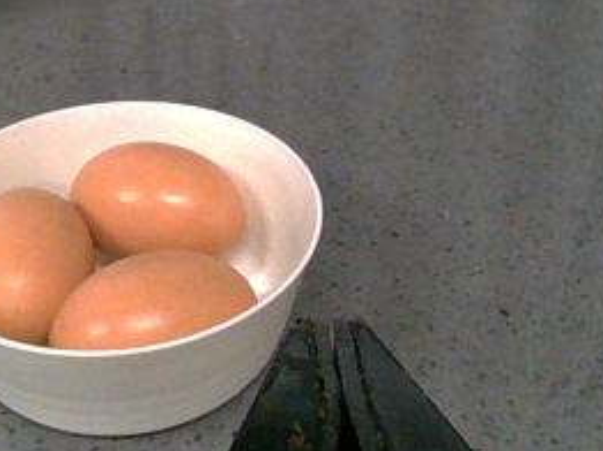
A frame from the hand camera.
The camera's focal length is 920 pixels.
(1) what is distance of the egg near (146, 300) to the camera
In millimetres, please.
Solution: 233 mm.
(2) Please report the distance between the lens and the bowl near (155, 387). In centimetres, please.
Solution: 22.8 cm.
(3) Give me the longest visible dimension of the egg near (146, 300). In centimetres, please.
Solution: 5.0 cm.
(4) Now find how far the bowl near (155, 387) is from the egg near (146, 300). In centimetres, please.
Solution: 2.2 cm.
